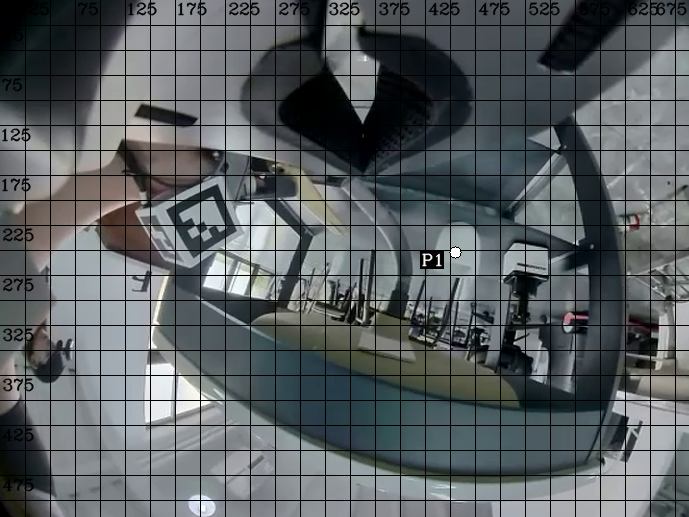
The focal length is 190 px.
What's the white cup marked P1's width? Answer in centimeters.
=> about 7.5 cm
